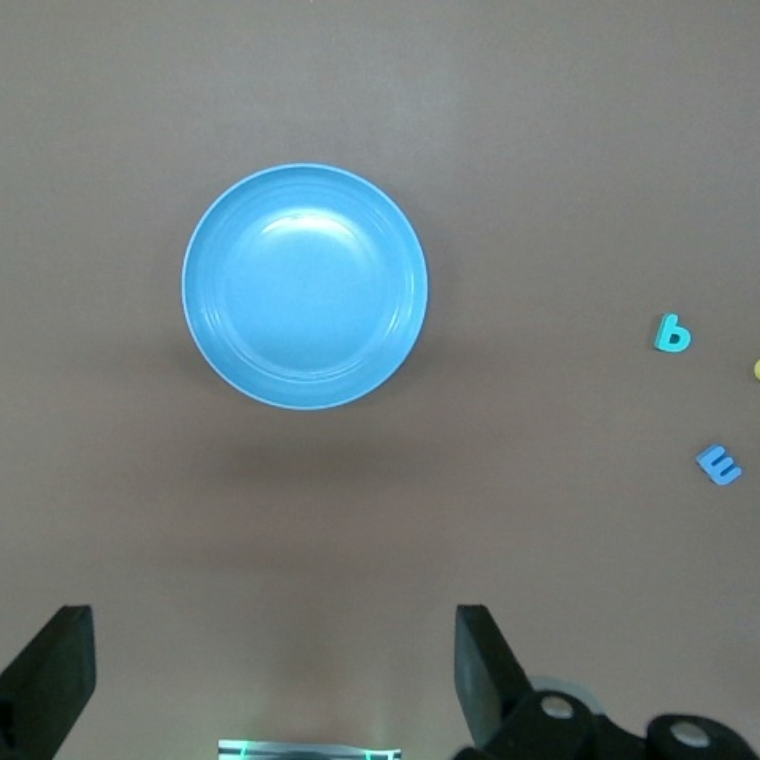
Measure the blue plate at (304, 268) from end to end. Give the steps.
Physical size: about 19.5 cm
Endpoints: (304, 165), (304, 409)
Size in pixels = 409 - 165 = 244 px
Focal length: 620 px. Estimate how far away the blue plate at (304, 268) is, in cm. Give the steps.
Distance from the camera = focal length * physical size / size in pixels = 620 * 19.5 / 244 = 49.5 cm
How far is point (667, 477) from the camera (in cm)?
55.6
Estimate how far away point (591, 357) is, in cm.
52.7
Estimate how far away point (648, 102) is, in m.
0.47
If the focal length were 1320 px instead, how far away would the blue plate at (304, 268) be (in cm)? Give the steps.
Distance from the camera = focal length * physical size / size in pixels = 1320 * 19.5 / 244 = 105.5 cm
